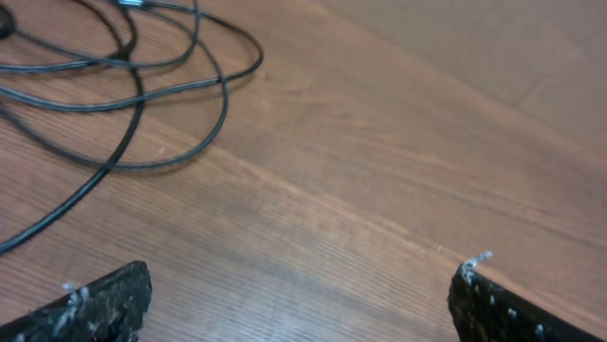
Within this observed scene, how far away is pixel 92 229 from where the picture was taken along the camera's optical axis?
0.168 meters

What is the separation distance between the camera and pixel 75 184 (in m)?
0.179

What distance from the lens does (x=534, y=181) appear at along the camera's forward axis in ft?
1.305

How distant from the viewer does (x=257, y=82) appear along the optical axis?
30.7 cm

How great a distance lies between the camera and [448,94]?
46.7 centimetres

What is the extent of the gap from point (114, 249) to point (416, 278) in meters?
0.202

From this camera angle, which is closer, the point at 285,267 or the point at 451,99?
the point at 285,267

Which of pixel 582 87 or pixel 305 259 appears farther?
pixel 582 87

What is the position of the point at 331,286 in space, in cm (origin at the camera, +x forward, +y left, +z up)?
(20.1, -1.7, -7.4)

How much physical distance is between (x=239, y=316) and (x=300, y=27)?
373 mm

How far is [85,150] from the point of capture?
0.637ft

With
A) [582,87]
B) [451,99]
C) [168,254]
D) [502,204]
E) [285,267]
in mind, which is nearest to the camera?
[168,254]

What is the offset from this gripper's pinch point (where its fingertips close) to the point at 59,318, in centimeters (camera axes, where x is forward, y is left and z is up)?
(-3.4, 4.8, 0.4)

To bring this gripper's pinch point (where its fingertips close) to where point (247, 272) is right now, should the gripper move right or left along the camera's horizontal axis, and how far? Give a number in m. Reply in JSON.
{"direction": "left", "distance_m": 0.034}

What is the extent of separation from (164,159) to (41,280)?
9.5 centimetres

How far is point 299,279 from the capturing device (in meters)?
0.196

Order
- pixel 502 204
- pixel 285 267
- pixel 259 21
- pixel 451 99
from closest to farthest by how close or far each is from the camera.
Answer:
1. pixel 285 267
2. pixel 502 204
3. pixel 259 21
4. pixel 451 99

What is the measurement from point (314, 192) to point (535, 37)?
0.469 meters

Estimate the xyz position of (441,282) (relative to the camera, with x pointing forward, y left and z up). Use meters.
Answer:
(0.237, -0.106, -0.085)

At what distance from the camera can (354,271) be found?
21.4 cm

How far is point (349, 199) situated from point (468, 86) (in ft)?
1.290

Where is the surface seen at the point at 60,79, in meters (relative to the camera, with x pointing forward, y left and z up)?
(0.220, 0.176, 0.067)

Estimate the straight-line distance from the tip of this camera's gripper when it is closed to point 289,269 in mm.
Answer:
106

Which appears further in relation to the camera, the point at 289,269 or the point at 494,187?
the point at 494,187

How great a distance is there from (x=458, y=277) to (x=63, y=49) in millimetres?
300

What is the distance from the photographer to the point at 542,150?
471mm

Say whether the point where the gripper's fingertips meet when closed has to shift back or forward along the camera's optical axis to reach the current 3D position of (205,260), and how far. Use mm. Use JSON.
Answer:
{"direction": "forward", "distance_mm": 86}
